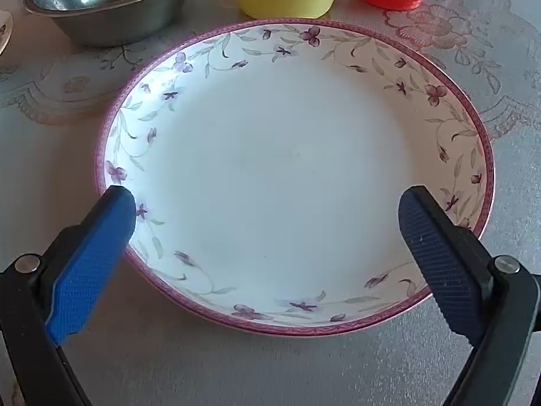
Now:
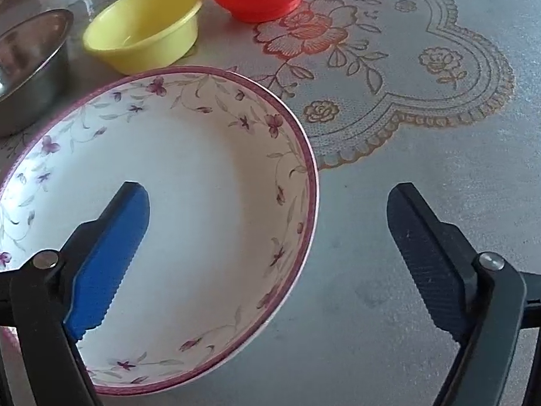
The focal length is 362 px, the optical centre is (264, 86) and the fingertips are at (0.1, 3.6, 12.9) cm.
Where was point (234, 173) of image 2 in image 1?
[398, 129]
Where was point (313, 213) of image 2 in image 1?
[490, 167]
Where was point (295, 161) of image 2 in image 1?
[459, 127]
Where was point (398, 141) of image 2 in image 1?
[517, 134]
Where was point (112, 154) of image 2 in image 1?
[253, 88]
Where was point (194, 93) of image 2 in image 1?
[349, 51]
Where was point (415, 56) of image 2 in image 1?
[521, 72]
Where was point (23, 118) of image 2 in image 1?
[130, 33]
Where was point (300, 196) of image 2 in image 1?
[469, 155]
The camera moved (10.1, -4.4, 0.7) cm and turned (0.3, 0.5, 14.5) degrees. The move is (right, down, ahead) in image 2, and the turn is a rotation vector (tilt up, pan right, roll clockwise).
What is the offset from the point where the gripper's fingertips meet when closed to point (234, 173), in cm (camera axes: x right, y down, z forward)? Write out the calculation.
In image 1: (398, 129)
Lens distortion: small
Without the rotation = (398, 129) rotated by (-0.3, -0.5, -14.5) degrees = (401, 96)
Parallax in x = 401 − 234 = 167 px
Pixels from centre = 401 − 264 = 137 px
Depth = (focal length × move right − pixels from centre × move ahead) ÷ parallax = (362 × 10.1 − 137 × 0.7) ÷ 167 = (3656.2 − 95.9) ÷ 167 = 3560.3 ÷ 167 = 21.3 cm
Right of the camera ≈ -1.8 cm
Down from the camera ≈ 5.3 cm
Offset = (right, down, depth) − fingertips = (-1.8, 5.3, 21.3) − (0.1, 3.6, 12.9) = (-1.9, 1.7, 8.4) cm
Is that point where the fingertips would close? no
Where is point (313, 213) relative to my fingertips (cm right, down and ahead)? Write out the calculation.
In image 1: (490, 167)
Lens distortion: too large to triangulate
Depth ≈ 15.5 cm
Right of the camera ≈ 2.2 cm
Down from the camera ≈ 5.7 cm
Offset = (right, down, depth) − fingertips = (2.2, 5.7, 15.5) − (0.1, 3.6, 12.9) = (2.1, 2.1, 2.6) cm
Is that point where the fingertips would close? no
